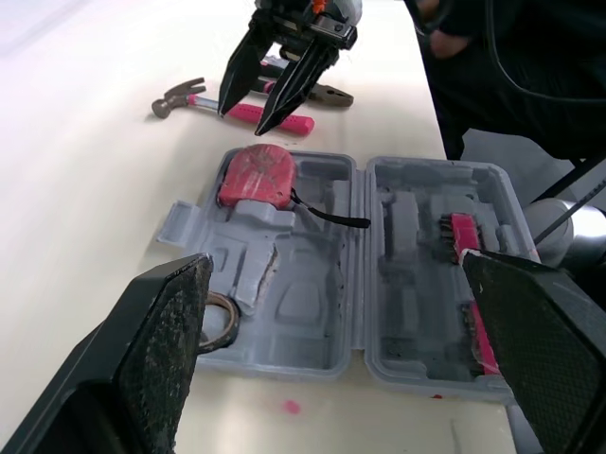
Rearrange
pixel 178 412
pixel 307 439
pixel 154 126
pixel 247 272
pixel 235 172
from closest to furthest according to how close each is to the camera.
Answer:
pixel 178 412
pixel 307 439
pixel 247 272
pixel 235 172
pixel 154 126

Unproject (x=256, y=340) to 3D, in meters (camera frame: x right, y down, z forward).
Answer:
(-0.029, 0.064, 0.219)

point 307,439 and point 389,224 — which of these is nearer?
point 307,439

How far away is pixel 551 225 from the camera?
36.2 centimetres

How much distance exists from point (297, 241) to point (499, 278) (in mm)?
186

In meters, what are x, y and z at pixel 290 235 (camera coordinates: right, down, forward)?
(-0.011, 0.003, 0.268)

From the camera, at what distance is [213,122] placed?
395 mm

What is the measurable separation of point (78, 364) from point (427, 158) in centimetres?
34.2

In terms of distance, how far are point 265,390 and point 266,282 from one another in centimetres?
6.5

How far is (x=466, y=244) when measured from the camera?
25.8cm

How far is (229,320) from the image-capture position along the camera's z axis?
223 millimetres

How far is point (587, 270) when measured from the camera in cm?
36.5

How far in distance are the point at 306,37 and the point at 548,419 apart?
25.9 cm

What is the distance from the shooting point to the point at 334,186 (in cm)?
30.2

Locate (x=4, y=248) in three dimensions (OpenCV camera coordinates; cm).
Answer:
(-24.0, 1.3, 29.1)

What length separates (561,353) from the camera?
6.5cm

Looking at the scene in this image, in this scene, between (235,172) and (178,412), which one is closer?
(178,412)

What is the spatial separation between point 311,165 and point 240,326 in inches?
6.16

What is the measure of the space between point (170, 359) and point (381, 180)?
0.875ft

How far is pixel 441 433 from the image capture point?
0.195 m

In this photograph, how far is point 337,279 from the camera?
0.244 meters

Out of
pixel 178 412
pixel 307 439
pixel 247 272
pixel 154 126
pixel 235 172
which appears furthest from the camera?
pixel 154 126
